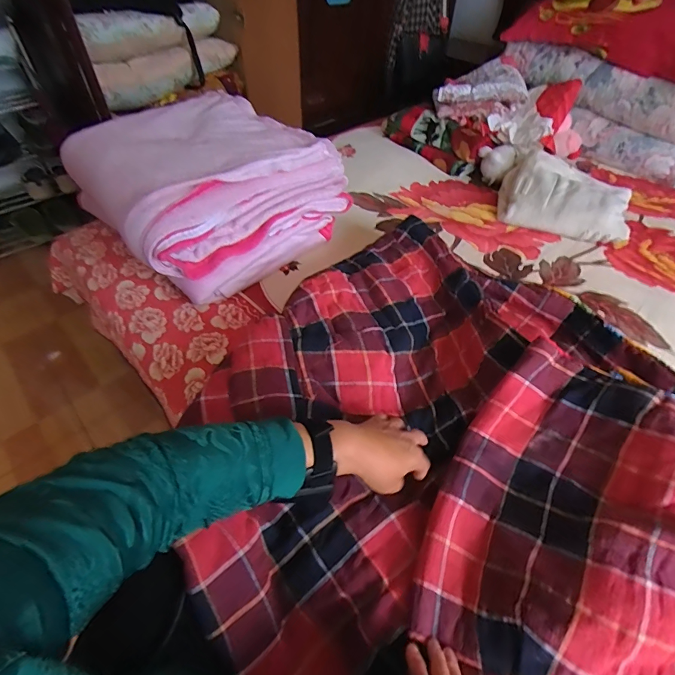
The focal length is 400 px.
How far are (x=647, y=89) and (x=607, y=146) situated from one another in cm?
15.8

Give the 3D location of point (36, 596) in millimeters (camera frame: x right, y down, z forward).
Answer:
(-149, 128, 197)

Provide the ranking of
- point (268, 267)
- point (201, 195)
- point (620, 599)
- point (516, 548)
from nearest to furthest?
point (620, 599) → point (516, 548) → point (201, 195) → point (268, 267)

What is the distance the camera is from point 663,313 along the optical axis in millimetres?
815

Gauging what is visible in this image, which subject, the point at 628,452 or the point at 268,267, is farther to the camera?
the point at 268,267

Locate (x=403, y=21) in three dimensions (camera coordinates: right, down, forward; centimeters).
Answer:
(27.6, -132.8, 168.1)

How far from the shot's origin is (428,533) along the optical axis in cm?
47.6

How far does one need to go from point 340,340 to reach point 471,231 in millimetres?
554

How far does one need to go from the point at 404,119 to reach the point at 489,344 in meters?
0.943

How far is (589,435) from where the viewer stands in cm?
51.4

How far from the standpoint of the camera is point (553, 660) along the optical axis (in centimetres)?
37.6

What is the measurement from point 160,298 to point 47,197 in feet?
3.542

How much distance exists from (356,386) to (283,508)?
19.6cm

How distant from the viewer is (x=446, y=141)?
1188mm

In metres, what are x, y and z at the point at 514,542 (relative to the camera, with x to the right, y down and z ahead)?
(0.205, 0.236, 0.461)

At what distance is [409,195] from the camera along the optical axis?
3.629 ft

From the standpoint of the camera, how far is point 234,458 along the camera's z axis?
348 mm

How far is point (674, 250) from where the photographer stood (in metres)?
0.969

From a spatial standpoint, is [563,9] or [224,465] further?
[563,9]

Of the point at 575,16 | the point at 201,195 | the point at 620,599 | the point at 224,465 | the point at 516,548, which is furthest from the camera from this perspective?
the point at 575,16

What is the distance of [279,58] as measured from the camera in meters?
1.303

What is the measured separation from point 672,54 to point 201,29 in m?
1.422

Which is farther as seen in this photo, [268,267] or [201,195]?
[268,267]
